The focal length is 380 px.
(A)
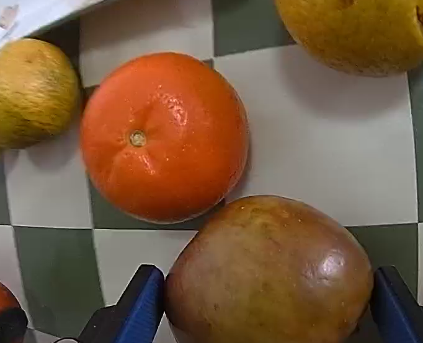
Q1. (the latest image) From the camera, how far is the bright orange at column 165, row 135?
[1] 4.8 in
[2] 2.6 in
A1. 1

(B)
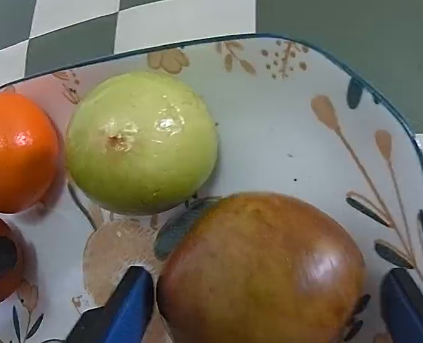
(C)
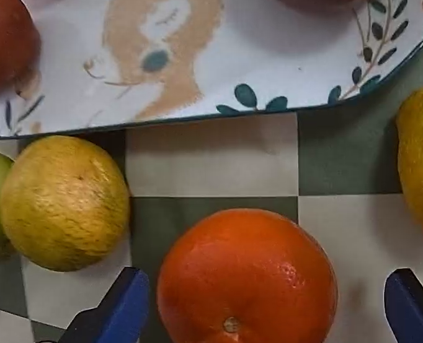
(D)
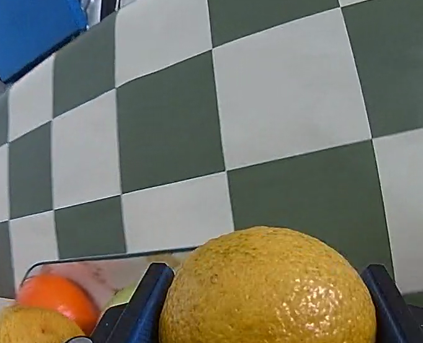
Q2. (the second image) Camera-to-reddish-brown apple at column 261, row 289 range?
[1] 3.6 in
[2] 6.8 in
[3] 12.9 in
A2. 1

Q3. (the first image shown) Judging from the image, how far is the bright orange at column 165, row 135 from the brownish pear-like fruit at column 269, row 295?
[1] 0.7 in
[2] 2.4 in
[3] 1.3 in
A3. 2

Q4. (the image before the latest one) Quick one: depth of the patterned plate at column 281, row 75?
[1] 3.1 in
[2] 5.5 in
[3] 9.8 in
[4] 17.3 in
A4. 2

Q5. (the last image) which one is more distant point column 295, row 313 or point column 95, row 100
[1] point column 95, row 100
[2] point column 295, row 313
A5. 1

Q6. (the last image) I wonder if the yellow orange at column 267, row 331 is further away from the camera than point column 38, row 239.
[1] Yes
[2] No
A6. 2

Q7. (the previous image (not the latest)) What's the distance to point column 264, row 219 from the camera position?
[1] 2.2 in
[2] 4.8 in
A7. 2

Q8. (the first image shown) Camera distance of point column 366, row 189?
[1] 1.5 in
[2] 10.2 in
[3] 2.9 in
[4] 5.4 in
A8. 4

